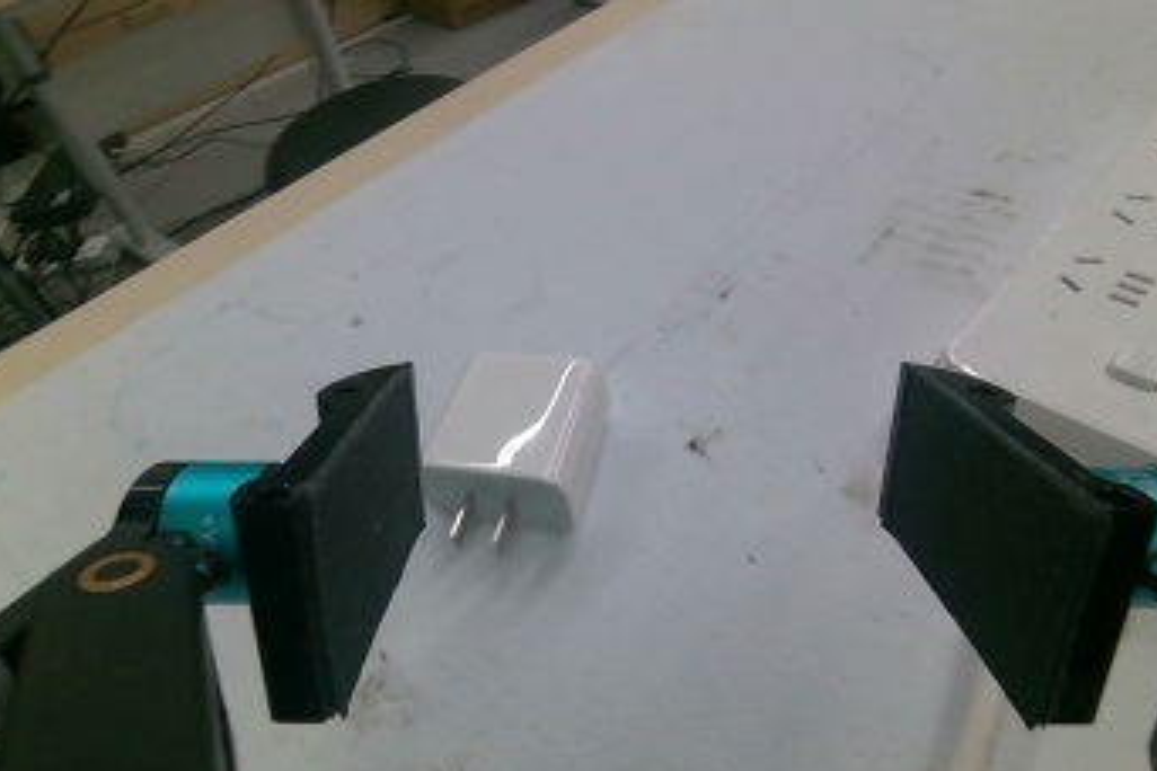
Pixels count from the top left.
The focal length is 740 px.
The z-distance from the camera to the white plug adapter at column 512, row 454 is 20.9 cm.
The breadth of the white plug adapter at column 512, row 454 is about 5.0 cm.
